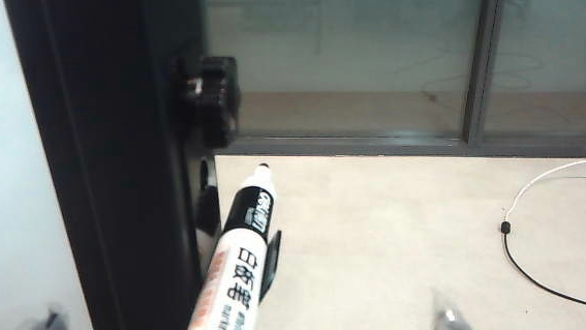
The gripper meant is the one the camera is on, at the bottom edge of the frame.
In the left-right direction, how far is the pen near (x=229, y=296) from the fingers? Left 0.7 cm
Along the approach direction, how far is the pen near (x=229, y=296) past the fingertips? 1.5 cm
